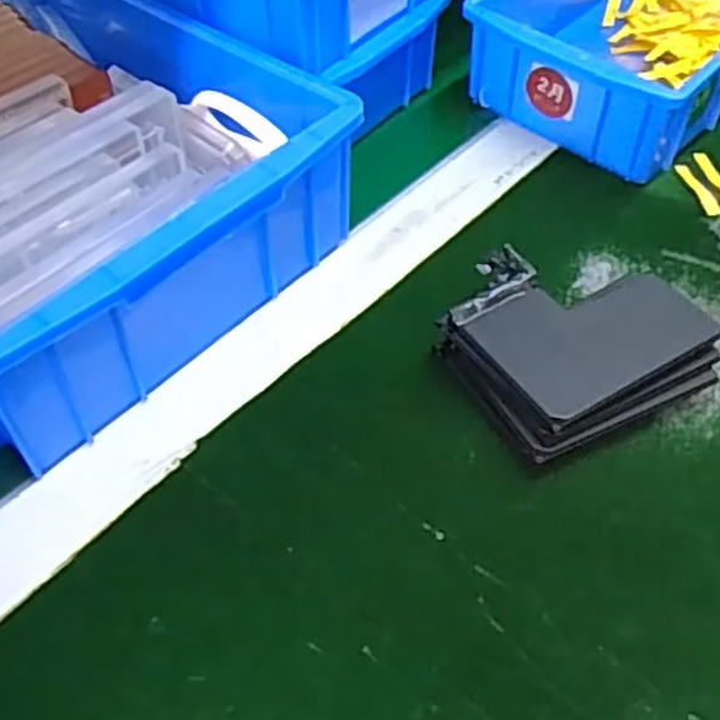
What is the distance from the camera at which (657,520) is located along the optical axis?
330 millimetres

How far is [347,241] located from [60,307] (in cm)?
17.2

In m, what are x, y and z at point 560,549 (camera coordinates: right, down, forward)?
(0.074, 0.070, 0.320)

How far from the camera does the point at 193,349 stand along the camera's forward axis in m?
0.376

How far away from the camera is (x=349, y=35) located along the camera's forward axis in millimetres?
419

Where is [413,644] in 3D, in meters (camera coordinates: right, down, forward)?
(0.018, 0.099, 0.298)

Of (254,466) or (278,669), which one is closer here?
(278,669)

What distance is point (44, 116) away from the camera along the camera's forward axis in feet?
1.215

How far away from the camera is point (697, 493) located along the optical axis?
336mm

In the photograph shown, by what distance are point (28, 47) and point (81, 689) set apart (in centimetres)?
30.4

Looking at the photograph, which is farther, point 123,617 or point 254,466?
point 254,466

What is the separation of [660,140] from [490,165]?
0.287 feet

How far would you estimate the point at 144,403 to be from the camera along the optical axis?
363mm

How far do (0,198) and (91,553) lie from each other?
0.147m

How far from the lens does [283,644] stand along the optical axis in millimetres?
297

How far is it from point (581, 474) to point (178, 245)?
0.597 ft

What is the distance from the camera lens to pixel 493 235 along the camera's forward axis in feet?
1.407

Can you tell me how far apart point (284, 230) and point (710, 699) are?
0.246 m

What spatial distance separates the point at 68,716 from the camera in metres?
0.285

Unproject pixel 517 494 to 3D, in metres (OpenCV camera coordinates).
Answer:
(0.061, 0.052, 0.335)
